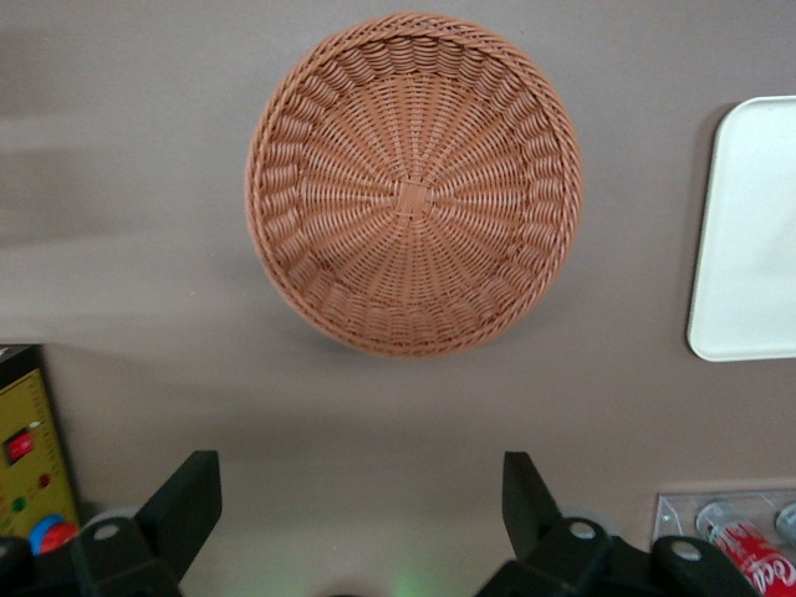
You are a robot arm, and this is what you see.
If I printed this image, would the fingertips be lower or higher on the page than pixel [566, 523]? Higher.
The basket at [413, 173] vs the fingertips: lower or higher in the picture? Higher.
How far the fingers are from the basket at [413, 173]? 0.340 m.
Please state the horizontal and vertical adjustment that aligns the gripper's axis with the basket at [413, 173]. 0.025 m right, then 0.126 m up.
